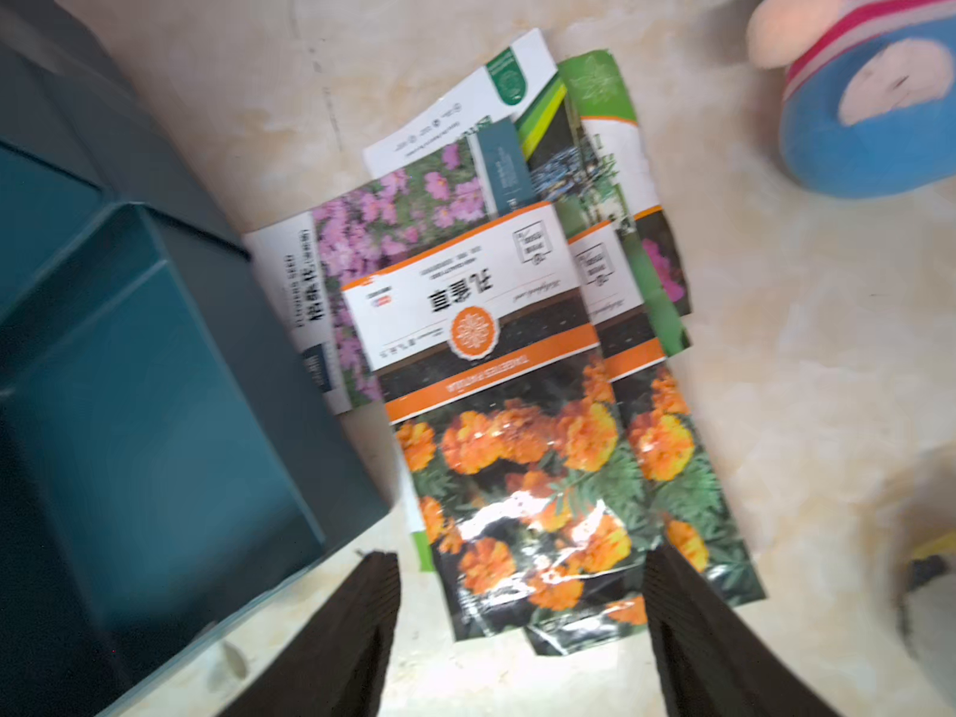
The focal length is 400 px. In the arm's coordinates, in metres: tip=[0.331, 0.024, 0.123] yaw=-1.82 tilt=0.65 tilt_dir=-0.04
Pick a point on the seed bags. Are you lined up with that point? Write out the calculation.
Seed bags: at (497, 383)
Going straight down, the gripper lands at: (546, 509)
Error right in the image ≈ -0.023 m
Error up in the image ≈ 0.052 m
Image right, in the arm's axes = (cos(yaw), sin(yaw)) = (cos(-1.82), sin(-1.82)) = (-0.247, -0.969)
Image up, in the arm's axes = (-sin(yaw), cos(yaw)) = (0.969, -0.247)
Move = error right × image right + error up × image up = -0.023 × (-0.247, -0.969) + 0.052 × (0.969, -0.247) = (0.056, 0.009) m
New position = tip + move = (0.331, 0.024) + (0.056, 0.009) = (0.387, 0.033) m
Distance to move = √(0.056² + 0.009²) = 0.057 m
Lined up (within 0.02 m)? 0.057 ≥ 0.02, so no
